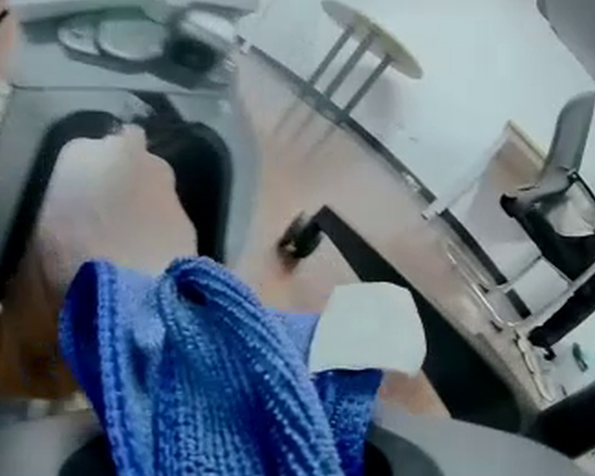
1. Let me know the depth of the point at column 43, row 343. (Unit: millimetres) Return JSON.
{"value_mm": 133}
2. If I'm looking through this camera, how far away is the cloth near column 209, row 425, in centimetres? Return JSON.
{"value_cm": 5.8}
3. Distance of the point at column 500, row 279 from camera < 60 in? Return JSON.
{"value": false}
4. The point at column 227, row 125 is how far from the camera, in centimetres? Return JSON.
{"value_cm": 13.1}
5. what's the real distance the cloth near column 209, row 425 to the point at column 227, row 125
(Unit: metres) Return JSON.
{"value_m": 0.128}
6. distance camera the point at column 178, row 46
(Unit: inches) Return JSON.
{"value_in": 3.5}
